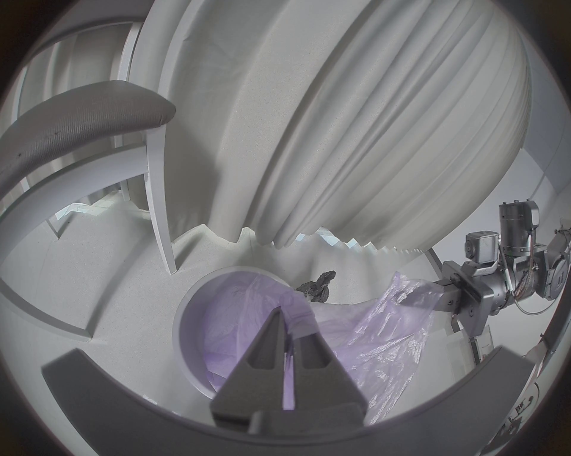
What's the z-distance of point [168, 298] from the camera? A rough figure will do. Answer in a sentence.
Point [168, 298] appears at a camera distance of 35cm.
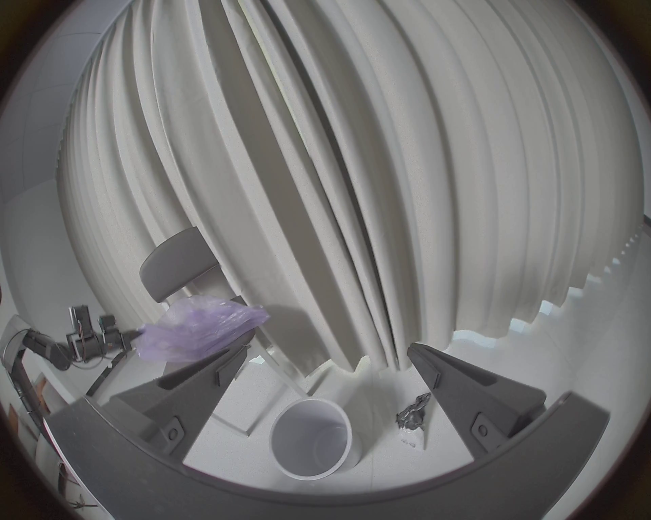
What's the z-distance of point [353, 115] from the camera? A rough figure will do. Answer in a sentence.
Point [353, 115] appears at a camera distance of 31cm.
